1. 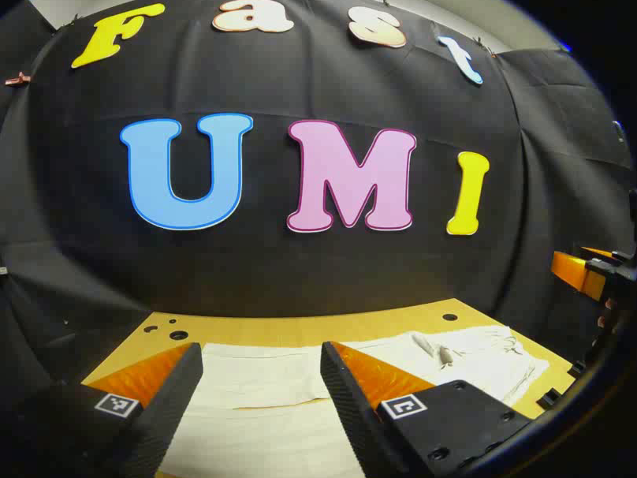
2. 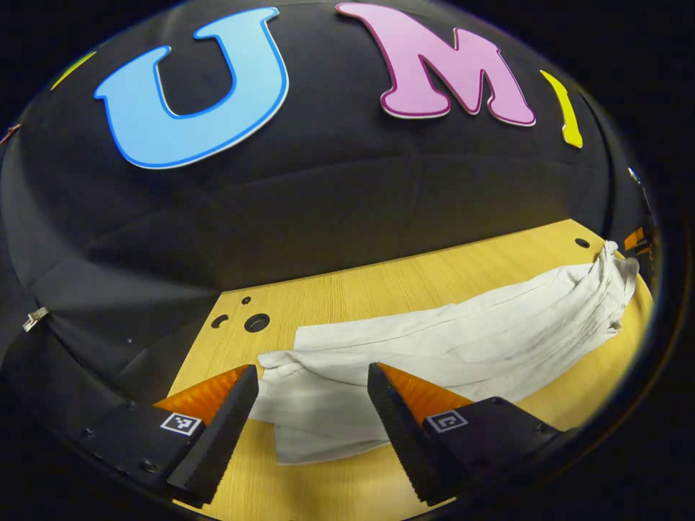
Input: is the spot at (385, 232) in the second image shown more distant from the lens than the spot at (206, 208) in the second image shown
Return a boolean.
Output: True
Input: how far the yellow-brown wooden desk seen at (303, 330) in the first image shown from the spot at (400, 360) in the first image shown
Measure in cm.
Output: 29.5 cm
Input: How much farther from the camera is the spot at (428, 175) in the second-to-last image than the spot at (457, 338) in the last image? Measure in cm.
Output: 37.0 cm
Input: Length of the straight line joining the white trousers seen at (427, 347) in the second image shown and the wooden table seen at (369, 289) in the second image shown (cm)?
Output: 17.8 cm
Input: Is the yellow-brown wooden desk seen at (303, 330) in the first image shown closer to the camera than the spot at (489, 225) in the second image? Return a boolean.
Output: False
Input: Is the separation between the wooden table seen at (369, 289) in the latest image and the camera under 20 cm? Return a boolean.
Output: False
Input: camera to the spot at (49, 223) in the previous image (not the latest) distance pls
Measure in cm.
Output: 39.9 cm
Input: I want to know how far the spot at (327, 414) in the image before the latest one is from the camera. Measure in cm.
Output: 34.7 cm
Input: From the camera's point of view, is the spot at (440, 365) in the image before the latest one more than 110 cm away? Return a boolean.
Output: False
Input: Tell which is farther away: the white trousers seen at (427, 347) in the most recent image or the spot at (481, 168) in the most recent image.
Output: The spot at (481, 168) in the most recent image
